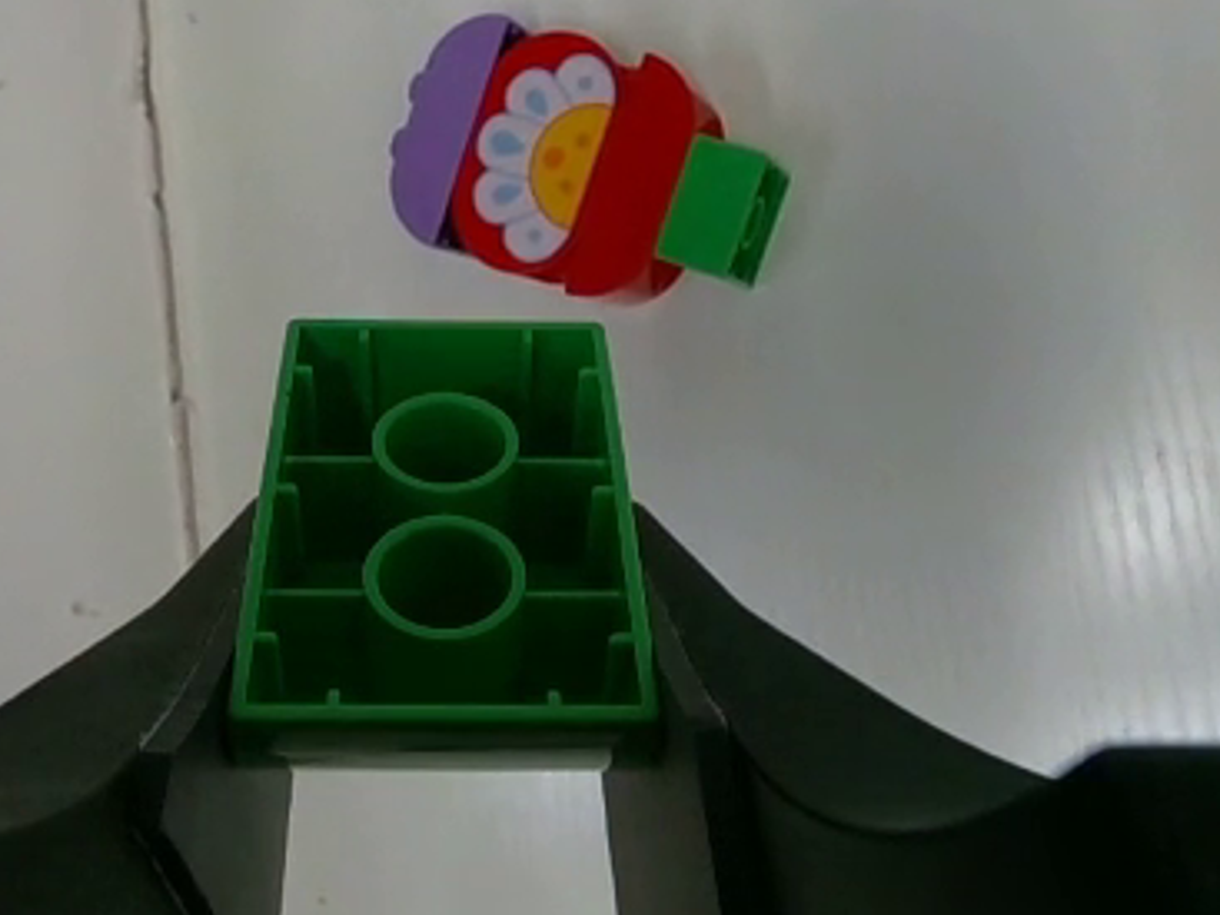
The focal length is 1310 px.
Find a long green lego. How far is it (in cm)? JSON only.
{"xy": [440, 577], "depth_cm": 11.1}
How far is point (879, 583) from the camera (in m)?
0.32
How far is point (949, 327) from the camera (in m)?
0.32
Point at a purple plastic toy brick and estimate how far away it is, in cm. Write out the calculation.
Pixel: (450, 88)
Opposite edges: (406, 226), (481, 16)
Size in the image = √((481 − 406)² + (226 − 16)²) = 223 px
Real size ≈ 5.8 cm
Depth = focal length × real size ÷ size in the image = 1310 × 5.8 ÷ 223 = 34.1 cm
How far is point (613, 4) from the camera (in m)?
0.36
